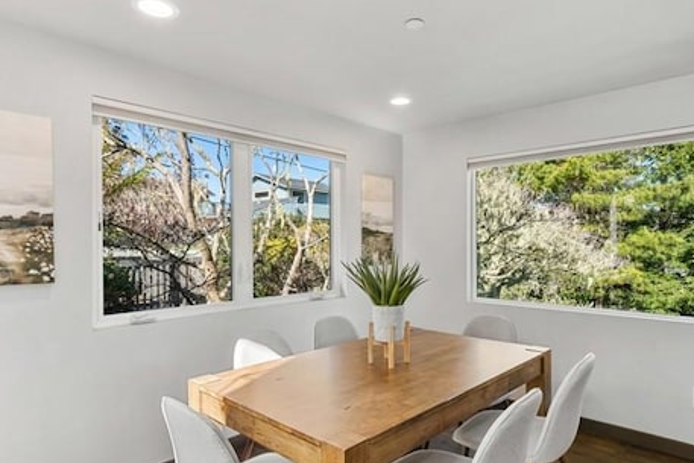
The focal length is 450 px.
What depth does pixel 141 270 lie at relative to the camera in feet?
8.85

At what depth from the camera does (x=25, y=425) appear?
218 cm

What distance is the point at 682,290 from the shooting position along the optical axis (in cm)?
272

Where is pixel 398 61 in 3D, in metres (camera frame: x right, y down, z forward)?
(0.30, -0.96, 2.54)

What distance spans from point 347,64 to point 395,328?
5.00ft

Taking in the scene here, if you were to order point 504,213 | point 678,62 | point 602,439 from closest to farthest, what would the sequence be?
point 678,62 < point 602,439 < point 504,213

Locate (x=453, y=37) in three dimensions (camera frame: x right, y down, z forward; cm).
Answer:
(54, -97, 223)

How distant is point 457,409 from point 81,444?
1.94 metres

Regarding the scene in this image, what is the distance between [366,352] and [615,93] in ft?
7.96

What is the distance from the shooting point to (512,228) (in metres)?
3.61

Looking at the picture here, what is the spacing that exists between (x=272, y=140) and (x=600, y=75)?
220 centimetres

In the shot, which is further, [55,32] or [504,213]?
[504,213]

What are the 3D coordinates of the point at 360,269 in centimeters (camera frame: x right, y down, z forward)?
(8, 19, 224)

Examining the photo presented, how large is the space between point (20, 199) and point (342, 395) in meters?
1.72

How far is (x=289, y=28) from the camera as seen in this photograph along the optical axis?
217 centimetres

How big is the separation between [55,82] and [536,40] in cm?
241

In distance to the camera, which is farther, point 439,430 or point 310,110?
point 310,110

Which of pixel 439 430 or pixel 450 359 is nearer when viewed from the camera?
pixel 439 430

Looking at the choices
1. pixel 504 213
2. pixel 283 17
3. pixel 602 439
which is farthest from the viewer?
pixel 504 213

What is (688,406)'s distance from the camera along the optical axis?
261 centimetres

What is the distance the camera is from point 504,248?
364 cm

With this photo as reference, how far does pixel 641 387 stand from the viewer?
2.80m

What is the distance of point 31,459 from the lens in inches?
86.0
